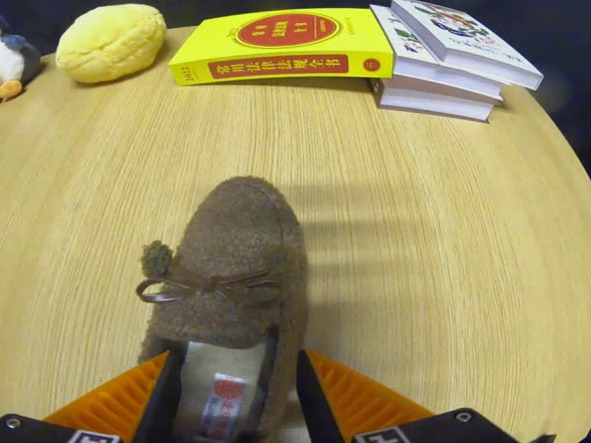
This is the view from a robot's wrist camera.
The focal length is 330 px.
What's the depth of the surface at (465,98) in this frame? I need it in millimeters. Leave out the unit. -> 314
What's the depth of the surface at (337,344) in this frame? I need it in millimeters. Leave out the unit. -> 212
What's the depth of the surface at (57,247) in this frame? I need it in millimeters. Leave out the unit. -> 242
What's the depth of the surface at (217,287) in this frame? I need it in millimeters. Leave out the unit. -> 154
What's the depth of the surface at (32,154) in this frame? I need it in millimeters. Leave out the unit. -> 306
